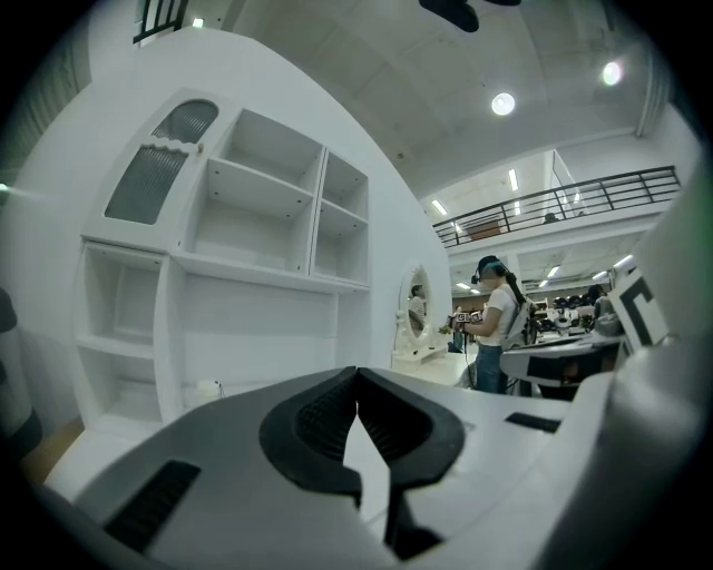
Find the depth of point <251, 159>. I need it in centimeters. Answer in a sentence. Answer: From the viewpoint of this photo, point <251, 159> is 64.7 cm away.
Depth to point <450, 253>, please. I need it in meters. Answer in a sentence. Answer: From the lens, point <450, 253> is about 4.156 m away.
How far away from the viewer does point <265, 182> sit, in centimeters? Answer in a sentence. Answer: Measured from the camera, point <265, 182> is 50.4 cm away.
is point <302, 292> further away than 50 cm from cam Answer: yes
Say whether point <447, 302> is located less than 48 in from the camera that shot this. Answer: no
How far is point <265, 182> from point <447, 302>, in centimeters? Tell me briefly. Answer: Straight-line distance, point <265, 182> to point <447, 302>: 234.4 cm.
